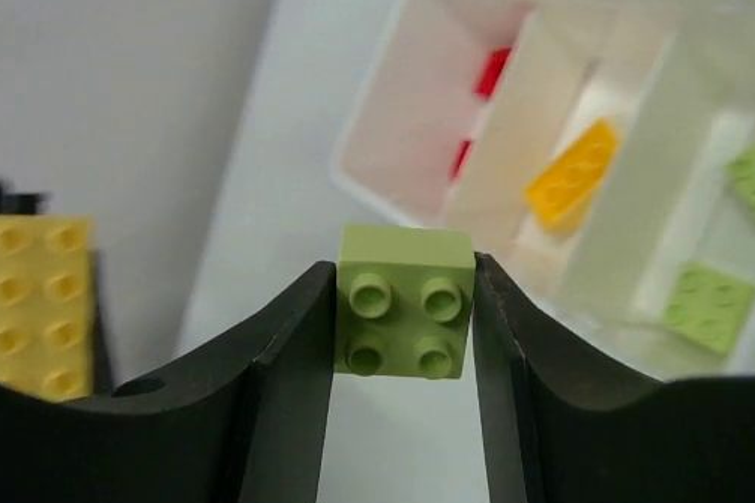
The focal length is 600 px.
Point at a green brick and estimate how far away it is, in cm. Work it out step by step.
Position in the image: (404, 280)
Opposite edges: (401, 376), (408, 229)
Size in pixels = √((408 - 401)² + (376 - 229)²) = 147 px
Physical size ≈ 3.4 cm
Distance = focal length · physical size / size in pixels = 600 · 3.4 / 147 = 13.9 cm
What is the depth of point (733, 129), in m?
0.284
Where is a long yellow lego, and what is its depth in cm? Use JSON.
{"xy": [559, 195], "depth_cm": 32.1}
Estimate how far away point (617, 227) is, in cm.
26.9
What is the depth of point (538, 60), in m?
0.326
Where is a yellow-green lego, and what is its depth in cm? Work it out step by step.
Position in the image: (709, 308)
Opposite edges: (694, 341), (723, 273)
Size in pixels = √((723 - 694)² + (341 - 273)²) = 74 px
Physical size ≈ 3.2 cm
Distance = focal length · physical size / size in pixels = 600 · 3.2 / 74 = 25.9 cm
